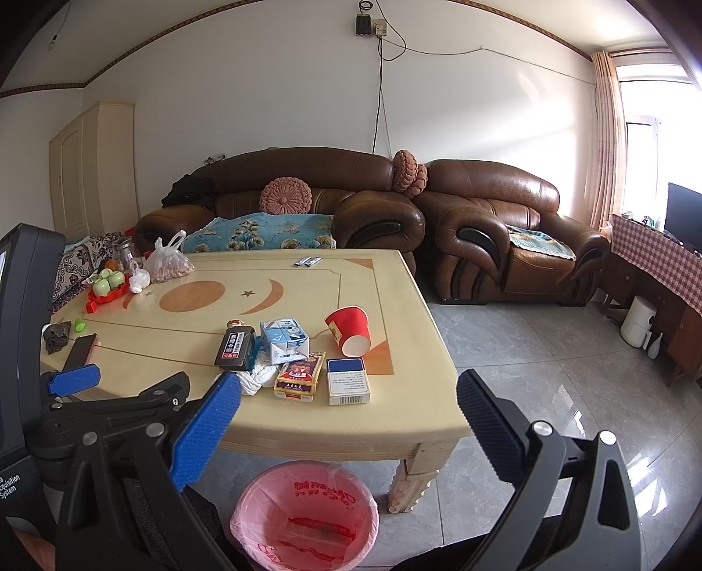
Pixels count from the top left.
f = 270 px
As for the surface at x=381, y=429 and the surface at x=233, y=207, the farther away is the surface at x=233, y=207.
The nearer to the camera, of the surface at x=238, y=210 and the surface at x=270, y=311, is the surface at x=270, y=311.
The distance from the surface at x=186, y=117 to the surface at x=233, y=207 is 4 feet.
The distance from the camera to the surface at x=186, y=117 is 6 feet.
